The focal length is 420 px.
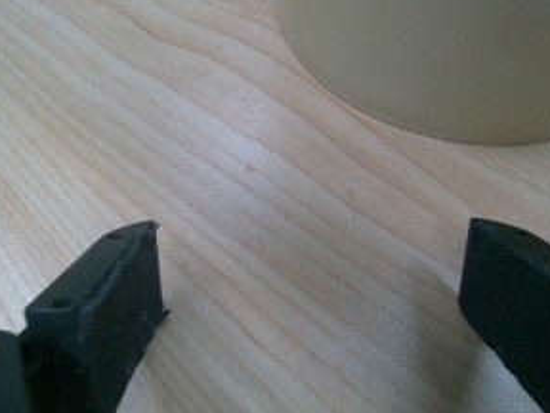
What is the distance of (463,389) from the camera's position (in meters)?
0.092

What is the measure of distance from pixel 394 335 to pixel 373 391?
0.046 ft

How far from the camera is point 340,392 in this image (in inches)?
3.61

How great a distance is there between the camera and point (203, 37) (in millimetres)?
153

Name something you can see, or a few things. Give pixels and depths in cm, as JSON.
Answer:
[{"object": "beige canister", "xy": [484, 50], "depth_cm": 10.1}]

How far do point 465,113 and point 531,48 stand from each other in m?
0.024

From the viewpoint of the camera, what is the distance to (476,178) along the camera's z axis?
0.398ft

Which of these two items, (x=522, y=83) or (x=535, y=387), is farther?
(x=522, y=83)

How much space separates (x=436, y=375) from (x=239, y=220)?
0.202 ft

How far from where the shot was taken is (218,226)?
0.113 m

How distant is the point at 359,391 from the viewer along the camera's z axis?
0.092 metres

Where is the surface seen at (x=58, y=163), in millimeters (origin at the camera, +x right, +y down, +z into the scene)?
(-65, -13, 124)

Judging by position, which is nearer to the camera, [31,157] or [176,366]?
[176,366]

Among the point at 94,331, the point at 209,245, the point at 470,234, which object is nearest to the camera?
the point at 94,331

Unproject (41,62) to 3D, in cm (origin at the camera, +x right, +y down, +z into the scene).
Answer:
(-8.3, -5.1, 14.7)

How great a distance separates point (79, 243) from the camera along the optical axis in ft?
0.363

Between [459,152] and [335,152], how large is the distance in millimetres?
38

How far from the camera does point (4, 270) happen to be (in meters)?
0.106
